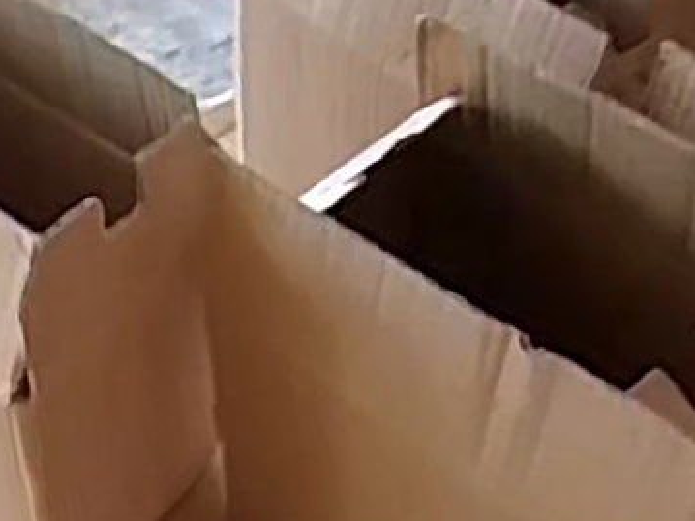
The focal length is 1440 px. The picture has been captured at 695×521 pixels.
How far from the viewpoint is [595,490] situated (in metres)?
0.48

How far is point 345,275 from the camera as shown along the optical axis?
513 mm

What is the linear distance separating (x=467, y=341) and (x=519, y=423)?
32 millimetres

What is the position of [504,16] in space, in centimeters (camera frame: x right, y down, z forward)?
(6.6, -10.4, 62.6)

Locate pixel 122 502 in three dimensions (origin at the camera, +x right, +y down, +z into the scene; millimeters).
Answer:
(-103, 111, 651)

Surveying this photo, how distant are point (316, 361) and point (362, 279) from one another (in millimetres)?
53

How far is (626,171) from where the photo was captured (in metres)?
0.56

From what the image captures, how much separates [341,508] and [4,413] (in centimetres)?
15.7

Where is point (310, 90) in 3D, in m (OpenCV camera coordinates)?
(-0.019, -0.087, 0.738)

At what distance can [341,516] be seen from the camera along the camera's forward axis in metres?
0.61

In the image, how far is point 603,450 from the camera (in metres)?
0.47

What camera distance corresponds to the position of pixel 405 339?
506 millimetres

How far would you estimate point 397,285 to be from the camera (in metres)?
0.50

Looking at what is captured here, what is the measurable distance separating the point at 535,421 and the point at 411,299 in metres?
0.06

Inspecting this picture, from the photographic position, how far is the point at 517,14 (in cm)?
62.2

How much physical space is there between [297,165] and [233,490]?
7.38 inches

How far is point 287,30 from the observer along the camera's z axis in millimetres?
728

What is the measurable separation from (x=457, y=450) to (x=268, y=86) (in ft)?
1.01
